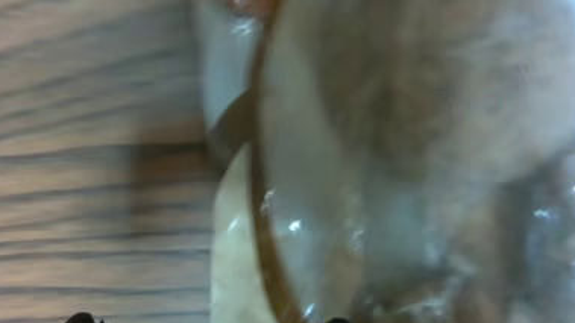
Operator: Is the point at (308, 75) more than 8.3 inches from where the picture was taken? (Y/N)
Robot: N
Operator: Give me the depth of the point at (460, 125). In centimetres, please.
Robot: 10.2 centimetres
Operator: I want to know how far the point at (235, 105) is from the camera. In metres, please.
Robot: 0.100 metres
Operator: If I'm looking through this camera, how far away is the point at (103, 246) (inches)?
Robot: 4.4 inches
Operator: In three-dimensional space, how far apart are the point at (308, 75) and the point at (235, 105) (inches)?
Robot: 0.6 inches
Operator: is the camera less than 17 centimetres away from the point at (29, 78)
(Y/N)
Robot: Y
